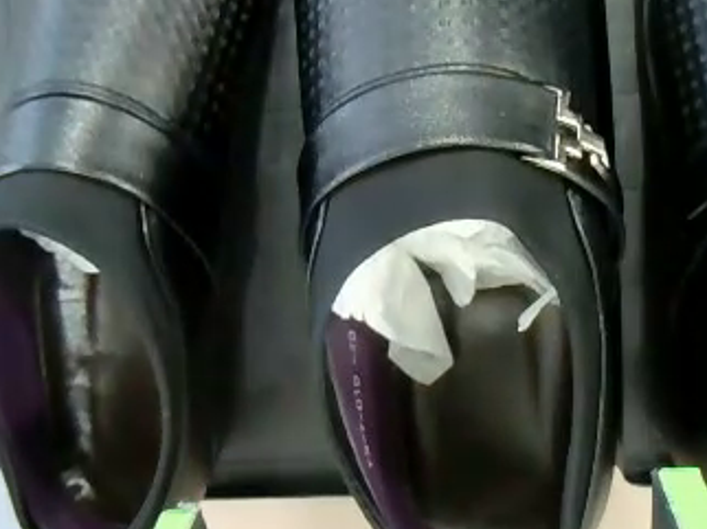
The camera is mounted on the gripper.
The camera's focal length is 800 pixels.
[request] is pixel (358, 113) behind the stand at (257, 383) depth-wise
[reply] No
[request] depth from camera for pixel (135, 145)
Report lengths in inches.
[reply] Approximately 7.9 in
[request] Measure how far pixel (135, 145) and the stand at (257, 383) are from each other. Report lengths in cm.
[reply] Approximately 12.5 cm
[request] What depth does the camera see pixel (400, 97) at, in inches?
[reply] Approximately 7.1 in
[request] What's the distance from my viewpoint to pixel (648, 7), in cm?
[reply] Approximately 23.6 cm
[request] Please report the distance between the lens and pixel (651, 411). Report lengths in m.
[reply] Approximately 0.268 m
